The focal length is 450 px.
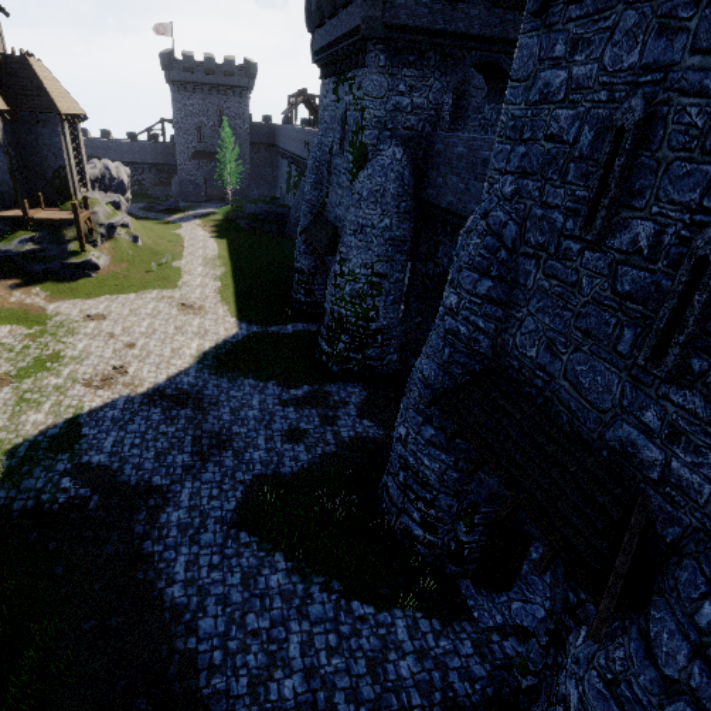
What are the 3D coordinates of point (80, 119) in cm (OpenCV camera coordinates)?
(-2120, -1796, 3444)

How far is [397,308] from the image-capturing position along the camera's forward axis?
22990mm

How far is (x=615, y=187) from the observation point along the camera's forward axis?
25.3 ft

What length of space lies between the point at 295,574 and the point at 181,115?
213 feet

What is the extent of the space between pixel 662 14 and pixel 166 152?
69.4 meters

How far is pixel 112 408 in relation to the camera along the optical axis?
57.5 ft

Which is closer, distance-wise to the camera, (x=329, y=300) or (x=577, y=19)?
(x=577, y=19)

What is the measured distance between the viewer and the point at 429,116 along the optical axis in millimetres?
20169

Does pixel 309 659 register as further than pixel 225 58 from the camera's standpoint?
No

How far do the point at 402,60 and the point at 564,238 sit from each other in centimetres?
1398

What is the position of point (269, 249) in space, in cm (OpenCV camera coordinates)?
(-833, -991, 4341)

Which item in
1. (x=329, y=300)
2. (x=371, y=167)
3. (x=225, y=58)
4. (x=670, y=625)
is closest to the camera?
(x=670, y=625)

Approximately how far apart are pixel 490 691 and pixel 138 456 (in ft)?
41.8

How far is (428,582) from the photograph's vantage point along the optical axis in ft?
41.4

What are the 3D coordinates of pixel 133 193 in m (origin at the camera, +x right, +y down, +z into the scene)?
(-32.44, -23.41, 65.28)

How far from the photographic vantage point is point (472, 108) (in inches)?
1057

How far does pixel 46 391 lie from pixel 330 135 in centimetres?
1896

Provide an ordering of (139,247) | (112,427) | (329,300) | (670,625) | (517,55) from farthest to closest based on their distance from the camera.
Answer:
(139,247) → (329,300) → (112,427) → (517,55) → (670,625)

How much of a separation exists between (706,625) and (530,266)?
6.56 meters

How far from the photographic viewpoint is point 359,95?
20.3 m

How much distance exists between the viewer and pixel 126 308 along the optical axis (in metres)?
26.9

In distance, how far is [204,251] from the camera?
4034 centimetres

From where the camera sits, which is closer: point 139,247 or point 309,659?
point 309,659
